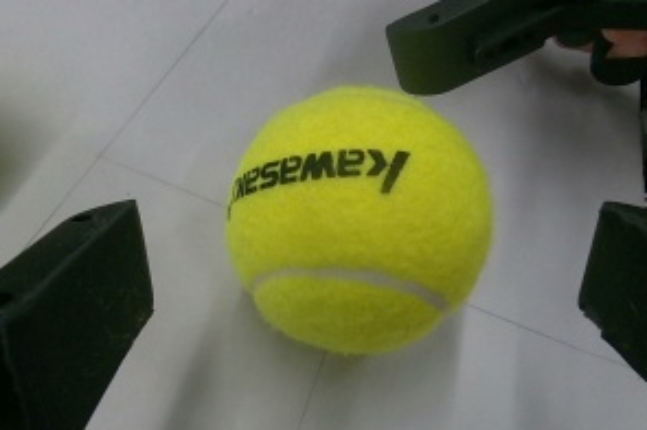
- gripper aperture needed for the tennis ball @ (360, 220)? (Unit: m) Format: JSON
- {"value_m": 0.059}
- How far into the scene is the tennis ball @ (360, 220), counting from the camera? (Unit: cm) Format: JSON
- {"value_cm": 9.3}
